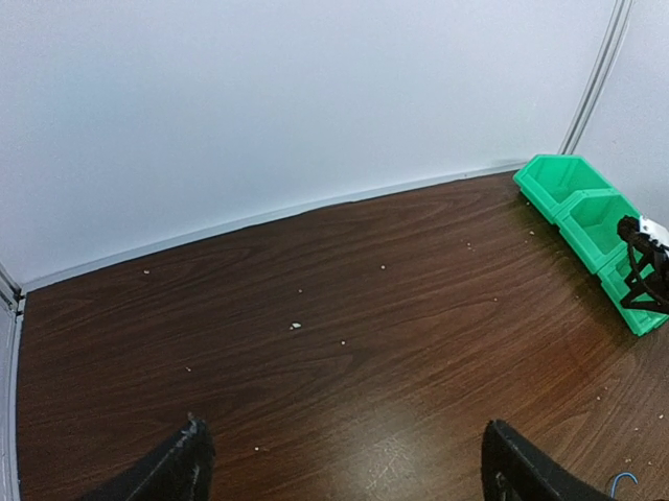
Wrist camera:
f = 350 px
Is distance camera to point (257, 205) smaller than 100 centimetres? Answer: yes
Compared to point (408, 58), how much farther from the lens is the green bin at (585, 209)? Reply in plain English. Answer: Something like 8.3 centimetres.
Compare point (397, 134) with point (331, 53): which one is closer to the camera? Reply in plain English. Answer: That would be point (331, 53).
